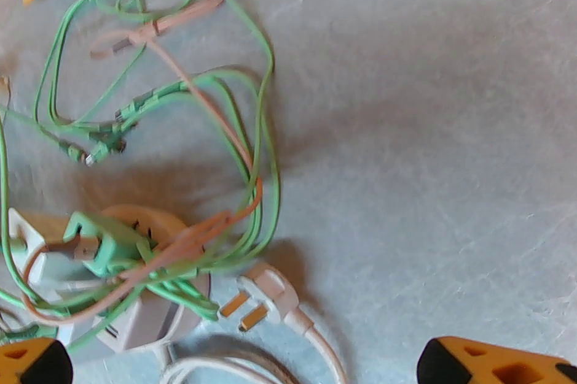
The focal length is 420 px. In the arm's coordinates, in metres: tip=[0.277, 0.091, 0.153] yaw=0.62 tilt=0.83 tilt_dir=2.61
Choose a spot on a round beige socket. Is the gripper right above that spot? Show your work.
Round beige socket: pixel (157, 226)
Going straight down, the gripper lands at: (342, 295)
Error right in the picture ≈ -0.100 m
Error up in the picture ≈ 0.043 m
Picture right, in the arm's axes = (cos(yaw), sin(yaw)) = (cos(0.62), sin(0.62)) = (0.814, 0.581)
Picture up, in the arm's axes = (-sin(yaw), cos(yaw)) = (-0.581, 0.814)
Move = error right · picture right + error up · picture up = -0.100 · (0.814, 0.581) + 0.043 · (-0.581, 0.814) = (-0.106, -0.023) m
New position = tip + move = (0.277, 0.091) + (-0.106, -0.023) = (0.171, 0.068) m
Distance to move = √((-0.106)² + (-0.023)²) = 0.108 m
Lined up (within 0.02 m)? 0.108 ≥ 0.02, so no
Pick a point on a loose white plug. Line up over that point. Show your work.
Loose white plug: pixel (261, 299)
Going straight down, the gripper lands at: (342, 295)
Error right in the picture ≈ -0.044 m
Error up in the picture ≈ 0.000 m
Picture right, in the arm's axes = (cos(yaw), sin(yaw)) = (cos(0.62), sin(0.62)) = (0.814, 0.581)
Picture up, in the arm's axes = (-sin(yaw), cos(yaw)) = (-0.581, 0.814)
Move = error right · picture right + error up · picture up = -0.044 · (0.814, 0.581) + 0.000 · (-0.581, 0.814) = (-0.036, -0.026) m
New position = tip + move = (0.277, 0.091) + (-0.036, -0.026) = (0.241, 0.065) m
Distance to move = √((-0.036)² + (-0.026)²) = 0.044 m
Lined up already (within 0.02 m)? 0.044 ≥ 0.02, so no
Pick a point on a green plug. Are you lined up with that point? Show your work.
Green plug: pixel (107, 244)
Going straight down, the gripper lands at: (342, 295)
Error right in the picture ≈ -0.098 m
Error up in the picture ≈ 0.030 m
Picture right, in the arm's axes = (cos(yaw), sin(yaw)) = (cos(0.62), sin(0.62)) = (0.814, 0.581)
Picture up, in the arm's axes = (-sin(yaw), cos(yaw)) = (-0.581, 0.814)
Move = error right · picture right + error up · picture up = -0.098 · (0.814, 0.581) + 0.030 · (-0.581, 0.814) = (-0.097, -0.033) m
New position = tip + move = (0.277, 0.091) + (-0.097, -0.033) = (0.180, 0.058) m
Distance to move = √((-0.097)² + (-0.033)²) = 0.102 m
Lined up (within 0.02 m)? 0.102 ≥ 0.02, so no
